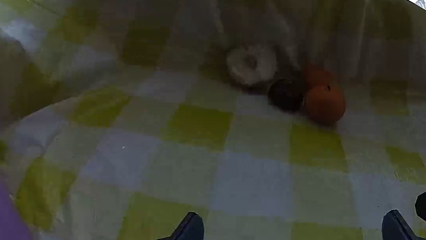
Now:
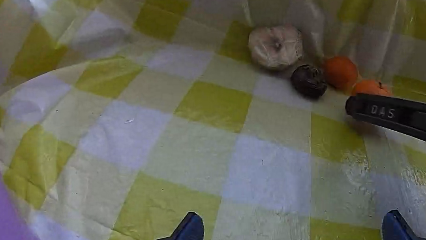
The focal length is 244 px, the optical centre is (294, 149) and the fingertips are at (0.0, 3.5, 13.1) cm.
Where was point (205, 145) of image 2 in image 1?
[192, 163]
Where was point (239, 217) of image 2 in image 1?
[227, 225]
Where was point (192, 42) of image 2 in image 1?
[175, 68]
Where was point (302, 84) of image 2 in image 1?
[280, 98]
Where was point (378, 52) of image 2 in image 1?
[352, 58]
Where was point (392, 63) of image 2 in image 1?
[367, 66]
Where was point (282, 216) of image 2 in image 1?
[267, 221]
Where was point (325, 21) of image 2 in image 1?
[297, 35]
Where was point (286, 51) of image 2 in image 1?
[262, 67]
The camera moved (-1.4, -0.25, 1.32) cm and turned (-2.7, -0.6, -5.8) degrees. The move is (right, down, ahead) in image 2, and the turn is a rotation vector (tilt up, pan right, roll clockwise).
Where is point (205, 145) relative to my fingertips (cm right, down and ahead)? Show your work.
In image 1: (192, 163)
Lens distortion: too large to triangulate
Depth ≈ 16.5 cm
Right of the camera ≈ -6.3 cm
Down from the camera ≈ -0.3 cm
Offset = (right, down, depth) - fingertips = (-6.3, -0.3, 16.5) - (0.0, 3.5, 13.1) = (-6.3, -3.8, 3.4) cm
Is that point where the fingertips would close? no
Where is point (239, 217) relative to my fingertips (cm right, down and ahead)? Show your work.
In image 1: (227, 225)
Lens distortion: too large to triangulate
Depth ≈ 13.9 cm
Right of the camera ≈ -3.3 cm
Down from the camera ≈ 4.1 cm
Offset = (right, down, depth) - fingertips = (-3.3, 4.1, 13.9) - (0.0, 3.5, 13.1) = (-3.3, 0.6, 0.8) cm
Is that point where the fingertips would close? maybe
